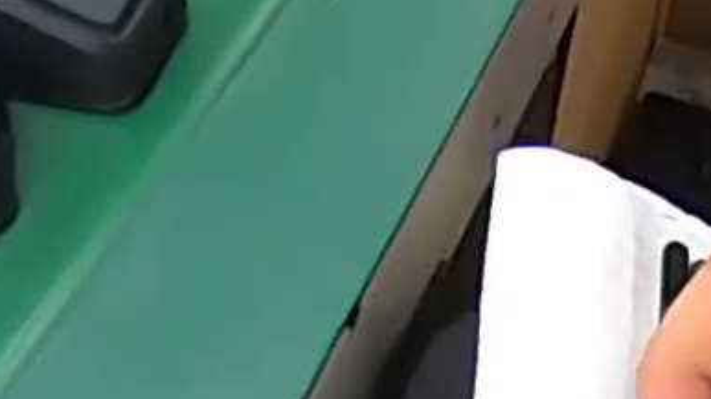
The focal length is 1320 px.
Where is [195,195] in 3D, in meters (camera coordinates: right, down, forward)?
(-0.035, -0.001, 0.298)

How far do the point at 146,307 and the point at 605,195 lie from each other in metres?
0.10

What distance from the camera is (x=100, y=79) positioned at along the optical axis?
30.6 cm

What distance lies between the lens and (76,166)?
0.31m

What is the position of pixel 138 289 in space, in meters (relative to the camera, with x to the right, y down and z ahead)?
(-0.045, 0.018, 0.282)

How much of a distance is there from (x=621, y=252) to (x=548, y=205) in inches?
0.72

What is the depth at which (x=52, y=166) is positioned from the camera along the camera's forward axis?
12.07 inches

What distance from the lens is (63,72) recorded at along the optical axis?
306 mm

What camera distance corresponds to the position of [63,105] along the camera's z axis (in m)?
0.31

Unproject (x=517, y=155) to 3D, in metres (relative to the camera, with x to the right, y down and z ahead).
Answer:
(0.034, -0.009, 0.276)

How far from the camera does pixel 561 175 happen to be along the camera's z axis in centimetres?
27.7

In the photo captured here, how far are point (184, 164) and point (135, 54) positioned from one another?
0.03m

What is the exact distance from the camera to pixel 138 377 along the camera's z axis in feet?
0.88

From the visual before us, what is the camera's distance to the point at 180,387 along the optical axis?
26.8cm

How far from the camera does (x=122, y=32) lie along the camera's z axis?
30.4 centimetres

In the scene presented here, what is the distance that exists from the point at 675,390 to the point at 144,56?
14.3cm
